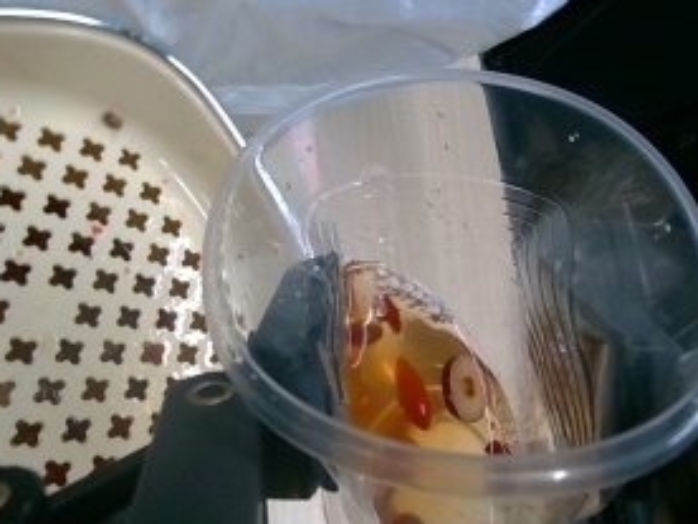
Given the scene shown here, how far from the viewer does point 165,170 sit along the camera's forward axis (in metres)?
0.19

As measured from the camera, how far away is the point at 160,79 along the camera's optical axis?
0.560 ft

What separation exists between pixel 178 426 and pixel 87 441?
0.10 m

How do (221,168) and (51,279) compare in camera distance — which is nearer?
(51,279)

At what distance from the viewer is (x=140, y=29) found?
0.671 ft

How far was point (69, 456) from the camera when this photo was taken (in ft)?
0.48

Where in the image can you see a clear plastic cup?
(461, 277)

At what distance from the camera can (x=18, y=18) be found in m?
0.14

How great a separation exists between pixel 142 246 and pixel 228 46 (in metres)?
0.08

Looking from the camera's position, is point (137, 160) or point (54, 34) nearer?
point (54, 34)

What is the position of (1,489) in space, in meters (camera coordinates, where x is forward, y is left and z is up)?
(0.060, 0.036, -0.024)

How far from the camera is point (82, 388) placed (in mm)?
153

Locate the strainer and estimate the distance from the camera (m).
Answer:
[18, 277], 0.151 m

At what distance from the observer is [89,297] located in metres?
0.16

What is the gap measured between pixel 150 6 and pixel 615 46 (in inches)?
60.43

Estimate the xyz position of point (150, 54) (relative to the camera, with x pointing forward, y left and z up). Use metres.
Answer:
(0.167, 0.058, 0.061)

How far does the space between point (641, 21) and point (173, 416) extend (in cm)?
162.9

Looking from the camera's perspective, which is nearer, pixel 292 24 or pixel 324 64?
pixel 292 24

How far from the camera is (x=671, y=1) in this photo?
1.30 meters
